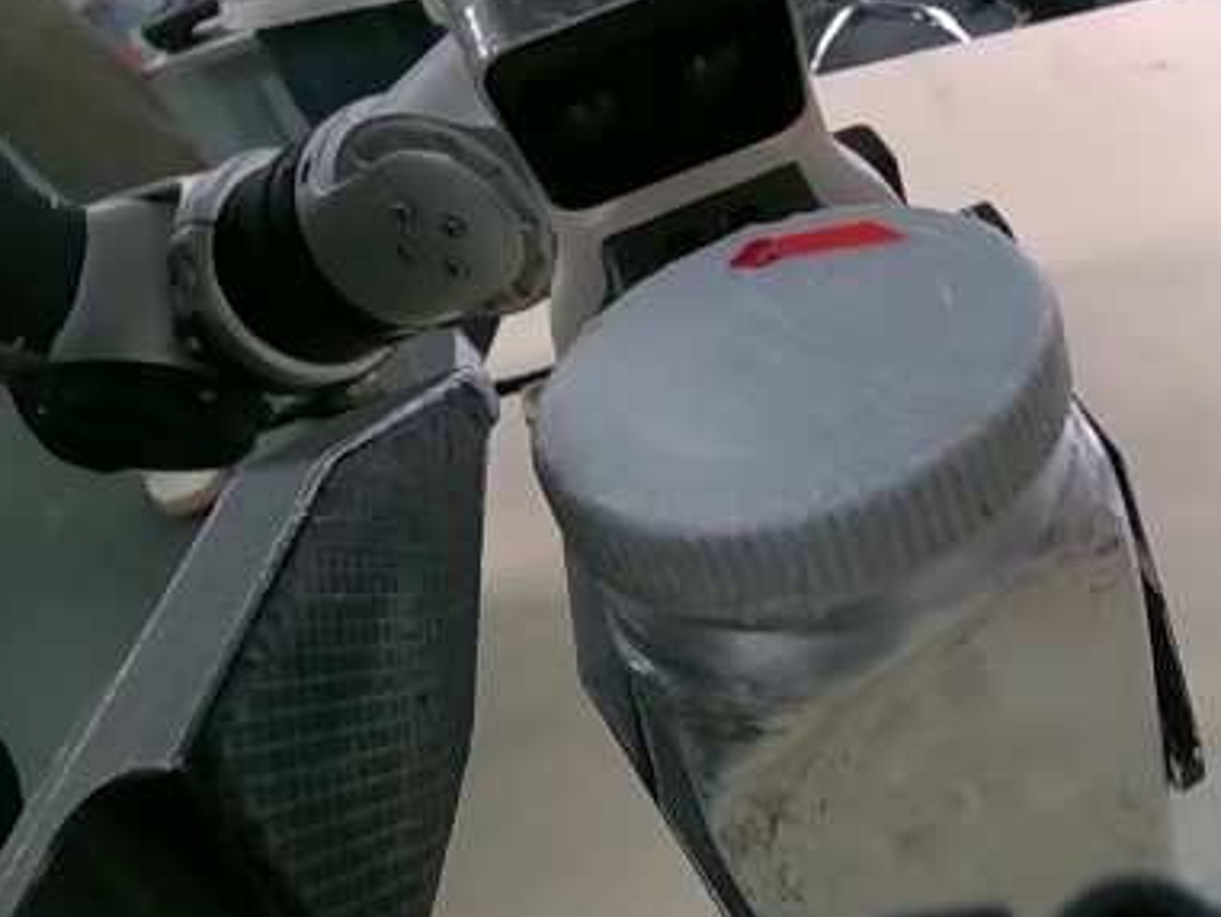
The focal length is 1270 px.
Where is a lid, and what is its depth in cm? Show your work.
Pixel: (812, 405)
Endpoints: (566, 531), (1050, 289)
Apparent size = sqrt((1050 - 566)^2 + (531 - 289)^2) = 541 px
Actual size ≈ 4.1 cm
Distance from the camera = focal length * actual size / apparent size = 1270 * 4.1 / 541 = 9.6 cm
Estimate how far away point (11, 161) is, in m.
0.31
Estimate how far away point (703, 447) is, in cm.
9.2
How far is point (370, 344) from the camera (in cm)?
33.2
